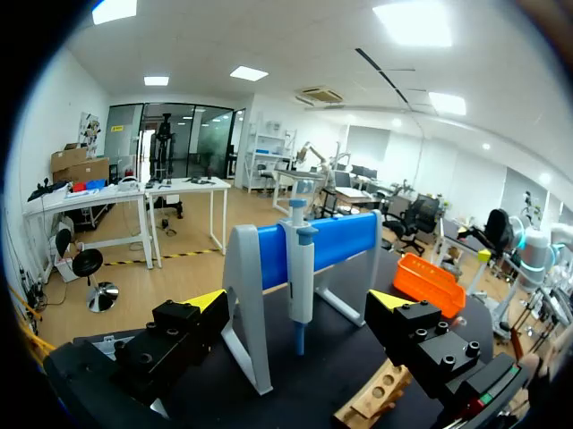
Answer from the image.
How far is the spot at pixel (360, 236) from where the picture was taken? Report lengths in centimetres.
32 centimetres

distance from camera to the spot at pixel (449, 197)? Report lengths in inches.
144 inches

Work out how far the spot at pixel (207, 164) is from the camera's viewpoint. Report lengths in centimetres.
503 centimetres

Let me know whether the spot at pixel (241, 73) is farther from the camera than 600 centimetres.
nope

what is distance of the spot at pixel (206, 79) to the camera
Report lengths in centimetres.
285 centimetres

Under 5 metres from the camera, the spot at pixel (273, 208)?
yep

